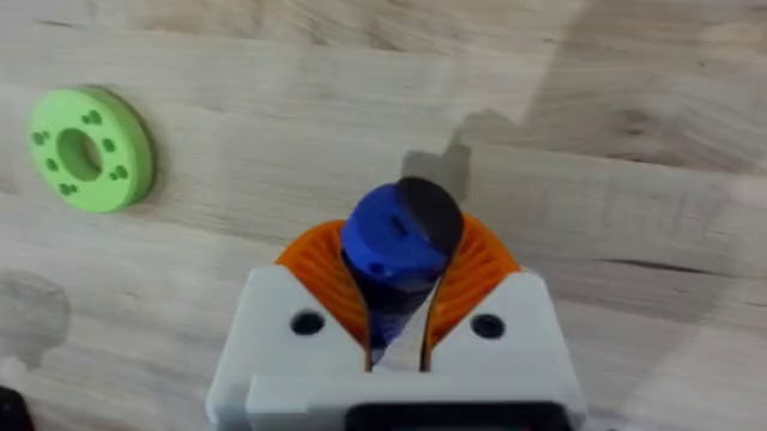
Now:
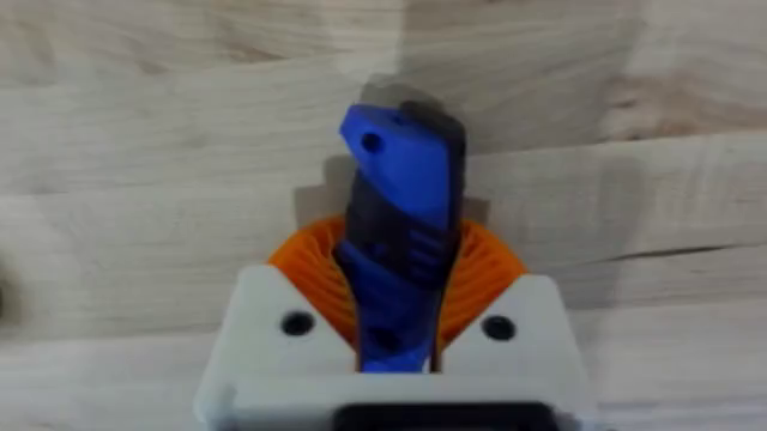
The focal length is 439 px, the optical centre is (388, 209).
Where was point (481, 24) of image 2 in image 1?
[539, 54]
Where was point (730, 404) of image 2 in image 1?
out of view
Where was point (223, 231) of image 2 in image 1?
[323, 166]
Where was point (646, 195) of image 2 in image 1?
[642, 210]
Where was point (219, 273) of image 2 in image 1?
[310, 199]
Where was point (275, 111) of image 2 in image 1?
[386, 85]
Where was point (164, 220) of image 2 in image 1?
[287, 148]
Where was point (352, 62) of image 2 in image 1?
[447, 62]
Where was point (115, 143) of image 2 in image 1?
[276, 85]
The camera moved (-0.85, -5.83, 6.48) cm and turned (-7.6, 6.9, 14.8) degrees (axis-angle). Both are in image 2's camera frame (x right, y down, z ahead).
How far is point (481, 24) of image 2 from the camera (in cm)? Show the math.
In image 1: (539, 54)
Lens distortion: small
Corrected for the turn = (539, 54) rotated by (7.6, -6.9, -14.8) degrees = (437, -38)
Parallax in y = -38 − 24 = -62 px
Pixels from centre = -38 − 209 = -247 px
Depth = (focal length × move down − pixels from centre × move ahead) / parallax = (439 × (-5.83) − (-247) × 6.48) / (-62) = (-2559.37 − (-1600.56)) / (-62) = -958.81 / (-62) = 15.5 cm
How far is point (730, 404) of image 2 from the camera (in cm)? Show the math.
In image 1: out of view, so can't triangulate
Depth by eye ≈ 25.9 cm
